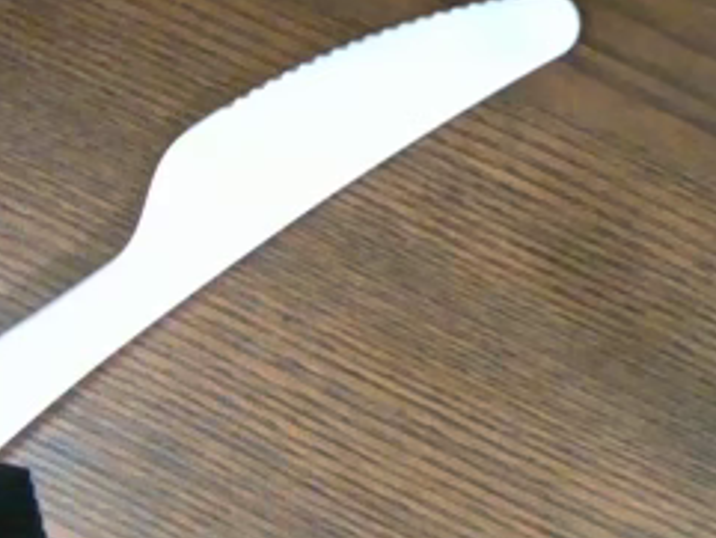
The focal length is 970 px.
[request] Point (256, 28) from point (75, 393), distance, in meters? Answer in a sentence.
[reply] A straight line from point (256, 28) to point (75, 393) would be 0.068 meters long.
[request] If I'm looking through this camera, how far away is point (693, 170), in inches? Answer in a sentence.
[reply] The camera is separated from point (693, 170) by 6.0 inches.
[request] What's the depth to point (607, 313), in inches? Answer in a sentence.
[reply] Relative to the camera, point (607, 313) sits at a depth of 6.2 inches.
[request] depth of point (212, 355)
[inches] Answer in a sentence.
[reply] The camera is separated from point (212, 355) by 6.6 inches.
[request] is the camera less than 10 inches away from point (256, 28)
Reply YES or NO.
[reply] YES
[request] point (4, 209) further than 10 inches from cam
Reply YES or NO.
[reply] NO
